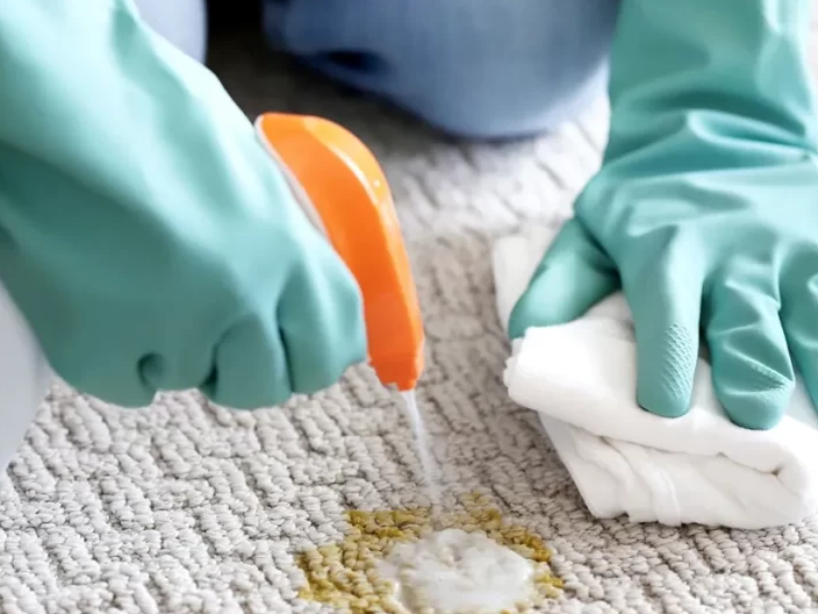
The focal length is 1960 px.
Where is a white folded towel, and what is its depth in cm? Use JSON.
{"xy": [648, 441], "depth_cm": 66.7}
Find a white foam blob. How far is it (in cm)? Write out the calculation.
Pixel: (458, 575)
Endpoints: (377, 570), (535, 579)
Span in the image = sqrt((535 - 377)^2 + (579 - 570)^2) = 158 px
True span: about 5.4 cm
Distance from the camera = focal length * true span / span in the image = 1960 * 5.4 / 158 = 67.0 cm
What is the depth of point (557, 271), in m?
0.720
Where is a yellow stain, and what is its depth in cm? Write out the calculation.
Pixel: (375, 593)
Endpoints: (301, 570), (561, 586)
Span in the image = sqrt((561 - 301)^2 + (586 - 570)^2) = 260 px
True span: about 8.8 cm
Distance from the camera = focal length * true span / span in the image = 1960 * 8.8 / 260 = 66.3 cm
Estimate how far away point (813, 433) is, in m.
0.670
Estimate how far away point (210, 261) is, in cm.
59.0
